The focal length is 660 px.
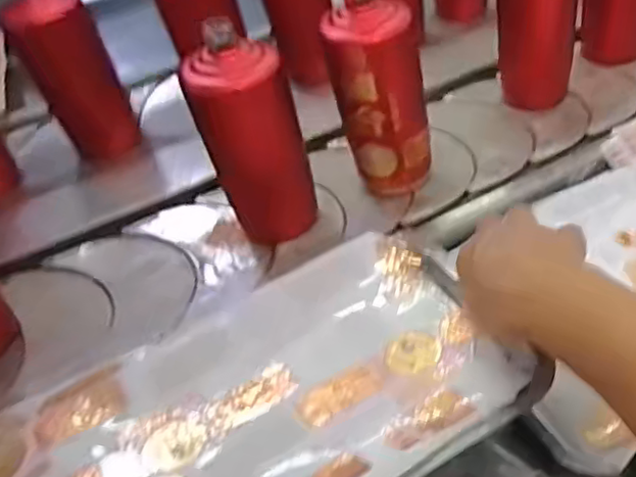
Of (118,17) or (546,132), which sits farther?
(118,17)

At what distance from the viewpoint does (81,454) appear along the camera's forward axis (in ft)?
1.498

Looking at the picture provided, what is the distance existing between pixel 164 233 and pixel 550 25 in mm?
439

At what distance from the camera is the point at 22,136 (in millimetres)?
868

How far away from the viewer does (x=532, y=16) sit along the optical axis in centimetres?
65.7

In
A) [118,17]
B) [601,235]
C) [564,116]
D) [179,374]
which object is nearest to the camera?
[179,374]

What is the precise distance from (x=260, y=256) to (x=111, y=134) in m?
0.281

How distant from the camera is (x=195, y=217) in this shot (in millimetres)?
701

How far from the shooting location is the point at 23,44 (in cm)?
73.1

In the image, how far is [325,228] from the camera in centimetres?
64.6

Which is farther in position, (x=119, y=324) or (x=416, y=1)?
(x=416, y=1)

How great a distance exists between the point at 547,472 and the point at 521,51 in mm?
450

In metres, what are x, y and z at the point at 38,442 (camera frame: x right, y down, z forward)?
(-0.181, 0.138, 0.476)

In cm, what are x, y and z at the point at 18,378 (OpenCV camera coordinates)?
(-23.0, 11.3, 57.1)

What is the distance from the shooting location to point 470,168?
66.6 cm

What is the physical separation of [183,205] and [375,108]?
23.4cm

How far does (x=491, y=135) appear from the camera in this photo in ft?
2.306

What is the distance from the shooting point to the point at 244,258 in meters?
0.640

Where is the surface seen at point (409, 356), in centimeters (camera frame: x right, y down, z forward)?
(6.7, 8.6, 46.6)

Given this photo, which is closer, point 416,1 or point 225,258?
point 225,258

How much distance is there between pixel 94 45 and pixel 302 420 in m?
0.513

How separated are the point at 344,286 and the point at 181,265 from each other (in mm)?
182

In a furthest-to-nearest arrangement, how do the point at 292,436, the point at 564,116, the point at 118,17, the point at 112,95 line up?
the point at 118,17
the point at 112,95
the point at 564,116
the point at 292,436
